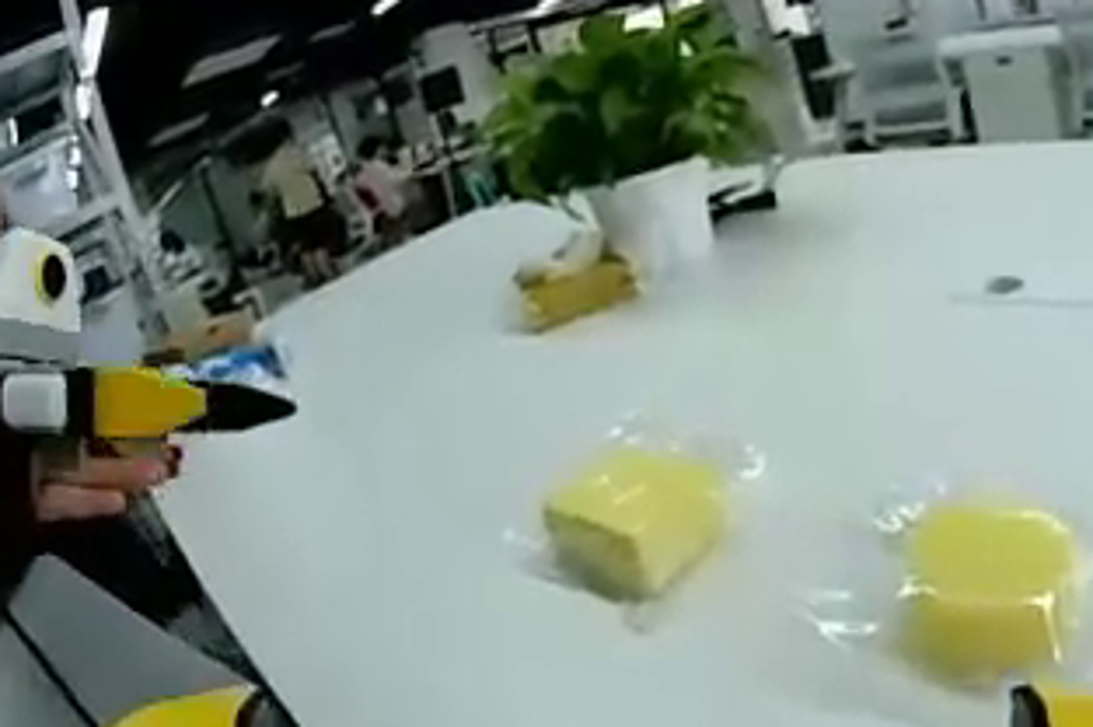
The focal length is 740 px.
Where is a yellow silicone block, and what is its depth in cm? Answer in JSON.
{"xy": [630, 526], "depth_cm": 37.8}
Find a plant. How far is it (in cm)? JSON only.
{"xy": [640, 99], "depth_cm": 80.5}
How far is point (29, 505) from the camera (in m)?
0.256
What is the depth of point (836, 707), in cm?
28.0
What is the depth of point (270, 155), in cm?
530.6
